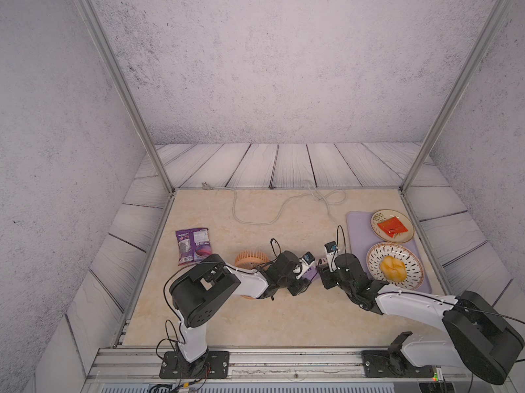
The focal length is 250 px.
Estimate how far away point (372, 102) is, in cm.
94.2
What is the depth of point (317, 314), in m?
0.846
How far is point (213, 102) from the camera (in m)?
0.943
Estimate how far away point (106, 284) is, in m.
0.800
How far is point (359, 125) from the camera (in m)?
1.011
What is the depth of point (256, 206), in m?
1.162
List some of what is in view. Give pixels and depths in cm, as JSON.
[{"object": "beige plate with red packet", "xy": [391, 225], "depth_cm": 106.4}, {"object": "patterned white plate", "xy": [381, 250], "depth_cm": 98.3}, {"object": "red snack packet", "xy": [392, 226], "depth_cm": 105.2}]
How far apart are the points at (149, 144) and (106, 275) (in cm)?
54.5
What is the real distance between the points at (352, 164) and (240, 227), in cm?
59.8
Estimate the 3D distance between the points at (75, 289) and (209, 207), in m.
0.590
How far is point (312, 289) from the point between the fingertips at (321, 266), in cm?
9.6
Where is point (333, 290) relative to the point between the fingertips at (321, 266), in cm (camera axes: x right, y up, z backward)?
4.8, -8.9, -0.8
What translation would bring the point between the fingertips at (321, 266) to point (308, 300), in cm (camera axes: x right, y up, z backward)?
-4.9, -11.7, 1.9
